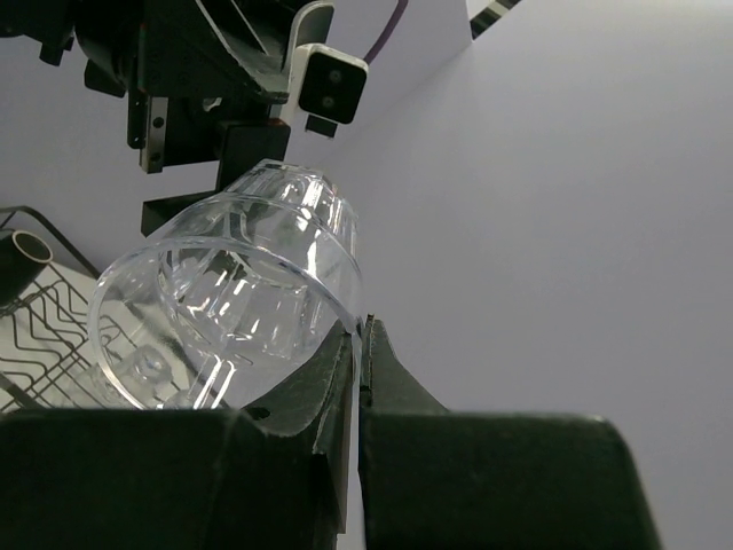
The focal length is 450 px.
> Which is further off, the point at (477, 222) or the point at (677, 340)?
the point at (477, 222)
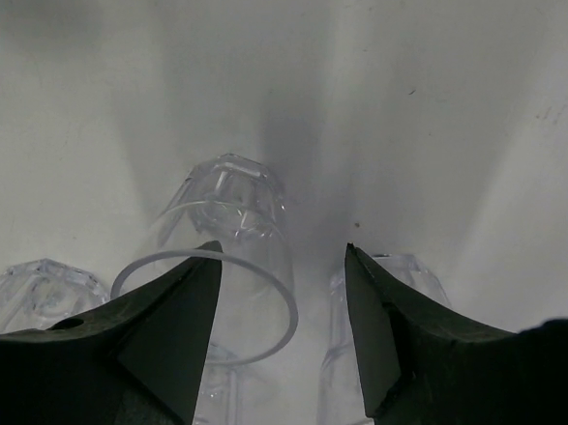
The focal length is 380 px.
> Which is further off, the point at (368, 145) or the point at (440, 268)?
the point at (440, 268)
